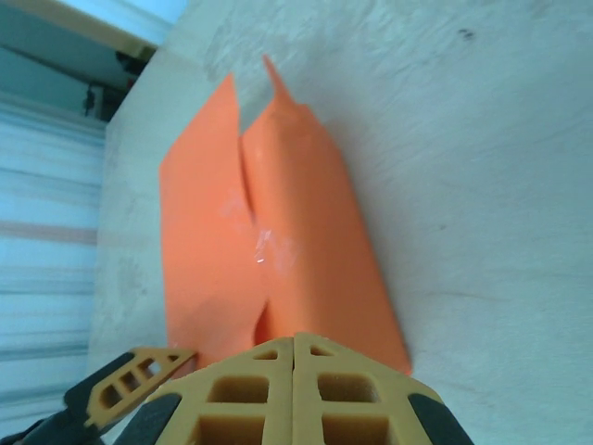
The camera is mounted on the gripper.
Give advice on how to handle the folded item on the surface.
Grip it gently by a raised edge so that it doesn't crease or tear.

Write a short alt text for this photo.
A folded orange sheet lies on a pale, worn surface in front of a yellow and black gripper.

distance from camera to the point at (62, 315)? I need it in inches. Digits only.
27.6

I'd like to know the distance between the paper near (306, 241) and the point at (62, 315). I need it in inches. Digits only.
28.1

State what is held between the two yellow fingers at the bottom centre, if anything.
Nothing visible

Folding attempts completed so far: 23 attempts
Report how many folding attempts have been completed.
23 attempts

